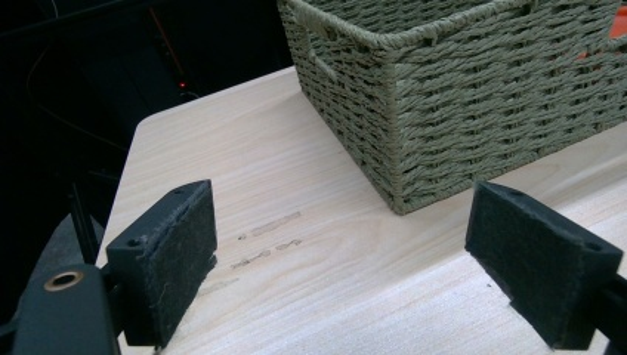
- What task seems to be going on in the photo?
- The open gripper seems to be approaching the basket or working near it, though the exact task isn't clear.
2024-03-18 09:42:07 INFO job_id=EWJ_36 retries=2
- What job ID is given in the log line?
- EWJ_36
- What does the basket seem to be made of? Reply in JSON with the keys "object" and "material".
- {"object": "basket", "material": "woven cord or rope-like fibre"}
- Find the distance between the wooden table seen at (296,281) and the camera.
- 20.7 centimetres
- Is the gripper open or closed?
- It is open
